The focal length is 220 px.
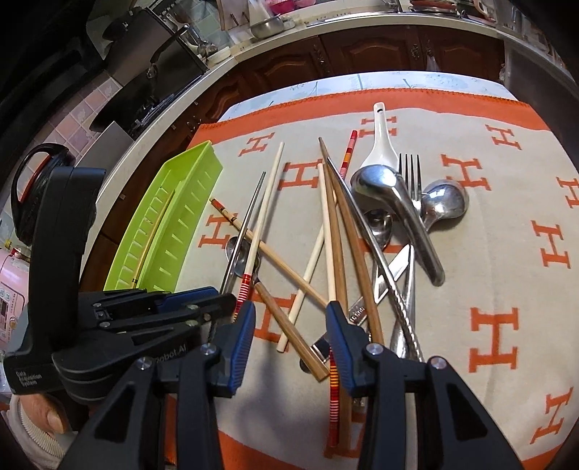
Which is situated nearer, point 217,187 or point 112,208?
point 217,187

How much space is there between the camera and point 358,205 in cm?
17.0

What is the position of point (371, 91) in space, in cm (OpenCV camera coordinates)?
(12.9, -24.9, 27.0)

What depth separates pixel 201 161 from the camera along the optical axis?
0.261 m

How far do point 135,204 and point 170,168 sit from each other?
0.168 metres

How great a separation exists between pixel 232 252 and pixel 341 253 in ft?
0.319

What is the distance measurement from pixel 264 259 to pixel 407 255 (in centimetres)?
11.8

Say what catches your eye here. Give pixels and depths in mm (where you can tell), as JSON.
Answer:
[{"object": "orange-bordered cloth", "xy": [470, 105]}, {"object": "pale countertop", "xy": [217, 72], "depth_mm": 558}]

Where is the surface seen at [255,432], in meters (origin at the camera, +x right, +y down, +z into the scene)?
(-0.026, 0.138, 0.122)

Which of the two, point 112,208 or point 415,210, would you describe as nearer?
point 415,210

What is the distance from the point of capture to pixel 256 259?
0.635ft

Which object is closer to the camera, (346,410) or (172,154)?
(346,410)

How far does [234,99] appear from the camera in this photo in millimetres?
685

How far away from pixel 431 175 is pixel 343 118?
0.150 m

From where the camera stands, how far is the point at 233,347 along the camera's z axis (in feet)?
0.271

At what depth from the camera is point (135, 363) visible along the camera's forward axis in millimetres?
63

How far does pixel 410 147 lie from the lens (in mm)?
191

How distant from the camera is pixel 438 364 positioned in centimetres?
6.2
